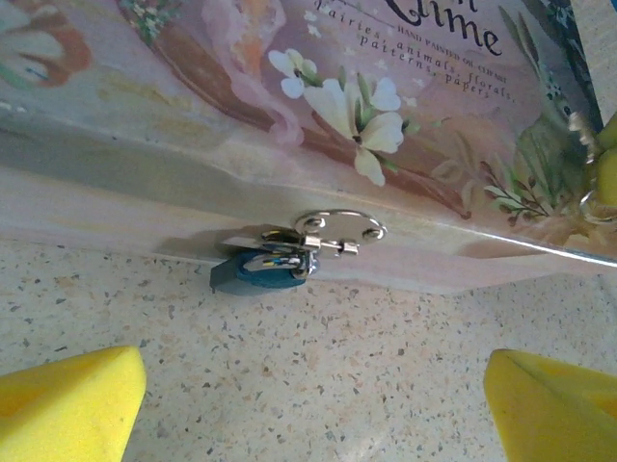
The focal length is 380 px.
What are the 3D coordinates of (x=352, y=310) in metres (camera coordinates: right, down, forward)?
(0.020, 0.037, 0.171)

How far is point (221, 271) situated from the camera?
0.134 m

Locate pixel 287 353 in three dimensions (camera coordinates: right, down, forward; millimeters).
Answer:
(-8, 50, 151)

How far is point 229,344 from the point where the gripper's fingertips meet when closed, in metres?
0.059

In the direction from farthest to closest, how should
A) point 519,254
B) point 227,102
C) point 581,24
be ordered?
point 581,24, point 519,254, point 227,102

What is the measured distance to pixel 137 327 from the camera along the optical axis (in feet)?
0.424

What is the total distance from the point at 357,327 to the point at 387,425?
4.4cm

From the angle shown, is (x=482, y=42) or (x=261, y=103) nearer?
(x=261, y=103)

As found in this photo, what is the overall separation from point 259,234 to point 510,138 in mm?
83

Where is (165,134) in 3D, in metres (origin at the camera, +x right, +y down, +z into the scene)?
(-0.024, -0.016, 0.063)

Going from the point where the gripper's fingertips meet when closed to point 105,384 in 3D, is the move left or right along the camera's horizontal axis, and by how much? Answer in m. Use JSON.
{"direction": "left", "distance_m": 0.044}

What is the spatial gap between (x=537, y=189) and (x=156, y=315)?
13.3 centimetres

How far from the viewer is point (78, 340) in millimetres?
120

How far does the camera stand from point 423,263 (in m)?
0.125

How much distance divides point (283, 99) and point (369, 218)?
32 mm

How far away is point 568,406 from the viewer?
0.065m

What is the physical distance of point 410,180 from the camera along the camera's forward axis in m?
0.089

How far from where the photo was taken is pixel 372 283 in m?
0.172

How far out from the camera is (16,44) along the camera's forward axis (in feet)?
0.185

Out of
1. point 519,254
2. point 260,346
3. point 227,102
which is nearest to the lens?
point 227,102

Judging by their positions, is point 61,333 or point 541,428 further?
point 61,333

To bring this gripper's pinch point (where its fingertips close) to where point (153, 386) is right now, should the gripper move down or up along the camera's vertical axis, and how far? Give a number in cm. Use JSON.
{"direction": "down", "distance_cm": 1.9}

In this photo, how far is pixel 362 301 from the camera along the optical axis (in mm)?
175

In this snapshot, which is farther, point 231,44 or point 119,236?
point 119,236

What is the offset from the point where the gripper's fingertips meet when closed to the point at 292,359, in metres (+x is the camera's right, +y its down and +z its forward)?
(-0.008, 0.018, 0.059)

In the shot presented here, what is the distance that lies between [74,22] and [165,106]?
1.9cm

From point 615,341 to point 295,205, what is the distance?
30.2 centimetres
